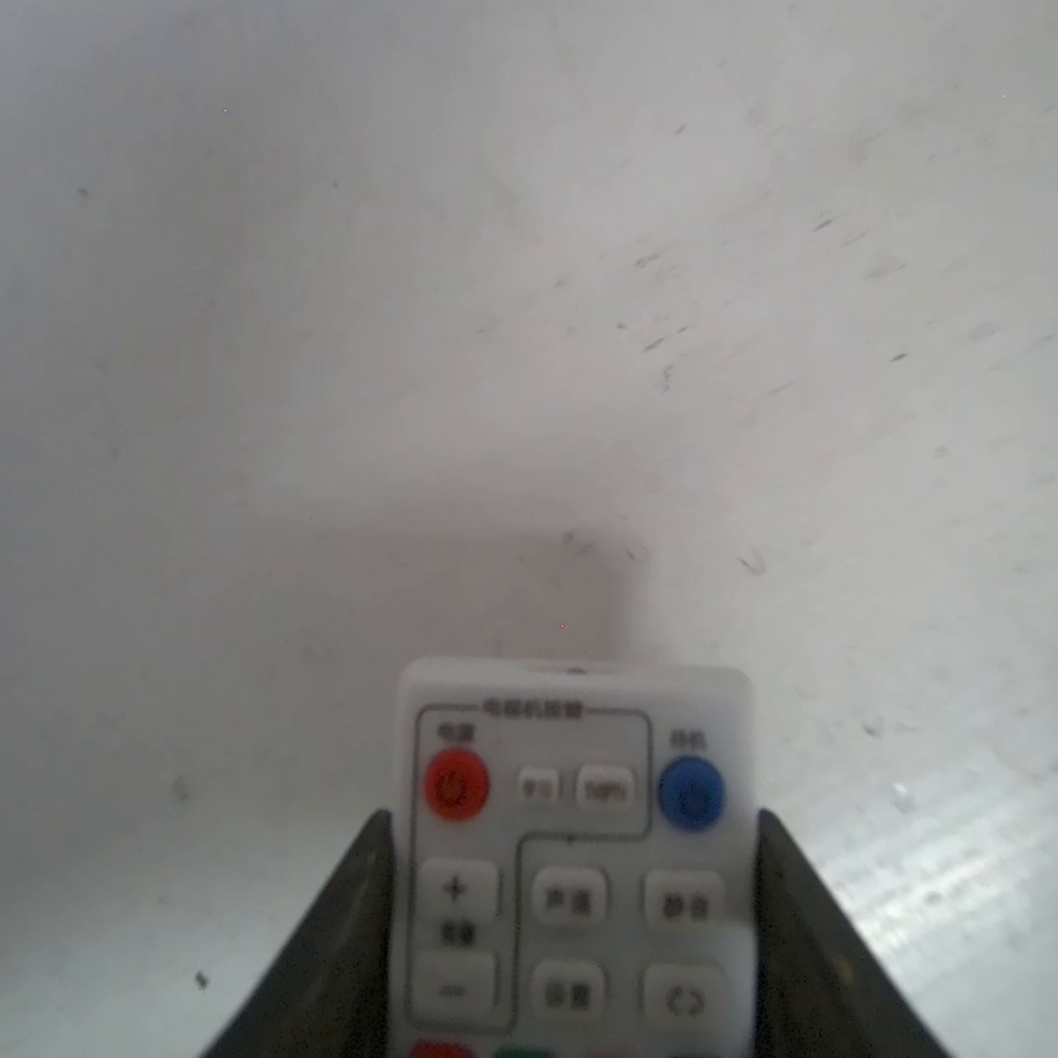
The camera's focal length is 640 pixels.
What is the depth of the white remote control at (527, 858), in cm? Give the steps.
Physical span ≈ 4.5 cm
Edges: (395, 858), (754, 858)
Apparent span = 754 − 395 = 359 px
Depth = focal length × physical span / apparent span = 640 × 4.5 / 359 = 8.0 cm
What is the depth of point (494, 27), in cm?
12.2
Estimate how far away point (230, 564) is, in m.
0.12
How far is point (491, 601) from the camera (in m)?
0.12
